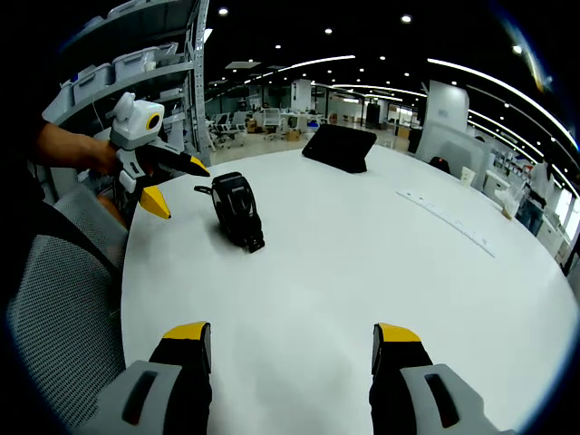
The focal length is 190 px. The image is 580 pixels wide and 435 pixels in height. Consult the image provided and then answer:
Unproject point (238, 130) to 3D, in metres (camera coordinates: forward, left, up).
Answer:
(4.084, 1.297, 2.451)

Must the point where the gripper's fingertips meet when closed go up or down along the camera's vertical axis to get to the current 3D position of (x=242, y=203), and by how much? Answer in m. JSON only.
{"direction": "up", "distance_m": 0.096}

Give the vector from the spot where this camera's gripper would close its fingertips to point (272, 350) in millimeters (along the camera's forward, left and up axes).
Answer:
(18, 21, -42)

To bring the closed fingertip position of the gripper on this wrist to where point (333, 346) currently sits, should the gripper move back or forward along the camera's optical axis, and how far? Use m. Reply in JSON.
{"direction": "forward", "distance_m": 0.020}

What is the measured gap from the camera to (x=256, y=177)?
0.438 metres

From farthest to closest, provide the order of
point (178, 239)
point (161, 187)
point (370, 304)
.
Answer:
point (161, 187)
point (178, 239)
point (370, 304)

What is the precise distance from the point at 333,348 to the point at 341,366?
19 millimetres

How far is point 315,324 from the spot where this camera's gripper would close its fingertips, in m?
0.050

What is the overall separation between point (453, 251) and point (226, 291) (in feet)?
1.129

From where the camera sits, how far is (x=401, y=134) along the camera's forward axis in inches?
157.27

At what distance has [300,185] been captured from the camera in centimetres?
39.3

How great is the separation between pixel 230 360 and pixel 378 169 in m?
0.568

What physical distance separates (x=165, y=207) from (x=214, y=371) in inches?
6.94

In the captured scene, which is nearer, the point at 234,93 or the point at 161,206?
the point at 161,206

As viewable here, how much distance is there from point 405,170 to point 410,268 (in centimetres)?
45.0

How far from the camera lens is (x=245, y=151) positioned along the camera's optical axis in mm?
3219

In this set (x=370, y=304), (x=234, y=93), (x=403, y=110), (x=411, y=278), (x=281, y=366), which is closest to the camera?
(x=281, y=366)

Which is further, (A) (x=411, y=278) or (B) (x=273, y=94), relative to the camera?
(B) (x=273, y=94)

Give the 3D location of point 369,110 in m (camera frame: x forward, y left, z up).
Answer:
(4.488, -2.253, 3.538)

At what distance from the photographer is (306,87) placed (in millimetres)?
4546

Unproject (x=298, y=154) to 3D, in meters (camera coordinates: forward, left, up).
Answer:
(0.605, -0.021, 0.255)

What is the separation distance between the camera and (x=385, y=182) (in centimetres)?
43.0

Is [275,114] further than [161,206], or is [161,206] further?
[275,114]

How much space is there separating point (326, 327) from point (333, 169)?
16.29 inches

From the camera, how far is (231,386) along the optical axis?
0.113 m

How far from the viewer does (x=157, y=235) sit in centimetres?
26.3

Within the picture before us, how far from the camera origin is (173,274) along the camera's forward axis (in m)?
0.204
